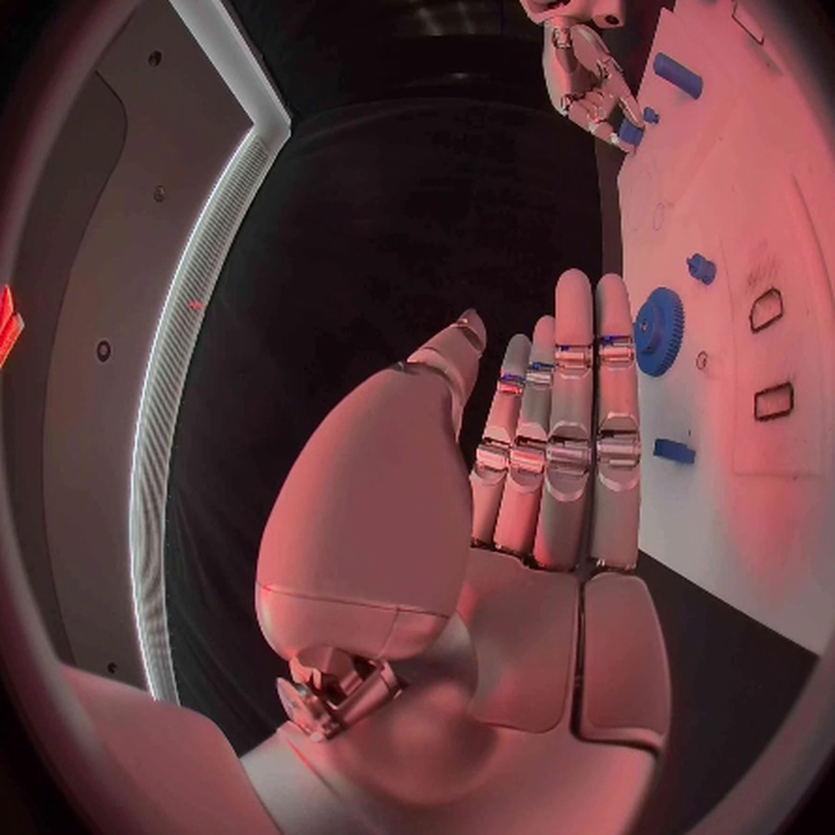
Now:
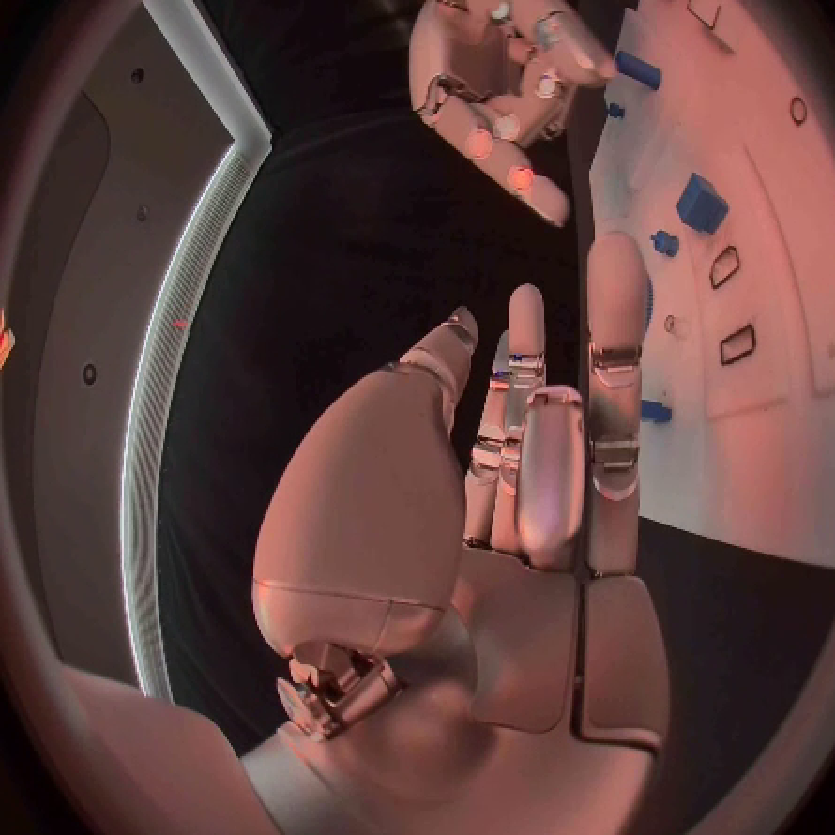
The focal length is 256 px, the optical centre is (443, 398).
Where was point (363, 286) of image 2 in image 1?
[378, 277]
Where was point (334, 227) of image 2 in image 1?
[352, 216]
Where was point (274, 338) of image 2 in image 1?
[288, 325]
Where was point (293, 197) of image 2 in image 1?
[311, 183]
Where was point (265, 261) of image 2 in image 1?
[281, 246]
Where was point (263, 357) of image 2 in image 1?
[276, 343]
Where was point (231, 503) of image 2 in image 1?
[239, 486]
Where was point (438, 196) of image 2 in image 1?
[458, 188]
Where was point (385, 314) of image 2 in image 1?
[400, 307]
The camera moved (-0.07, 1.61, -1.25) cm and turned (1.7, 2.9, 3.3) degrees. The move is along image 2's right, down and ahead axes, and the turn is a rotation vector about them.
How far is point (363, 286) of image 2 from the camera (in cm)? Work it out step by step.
In image 1: (378, 277)
Lens distortion: too large to triangulate
Depth by eye ~ 68.1 cm
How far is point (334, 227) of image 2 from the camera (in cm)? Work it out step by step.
In image 1: (352, 216)
Lens distortion: too large to triangulate
Depth by eye ~ 71.8 cm
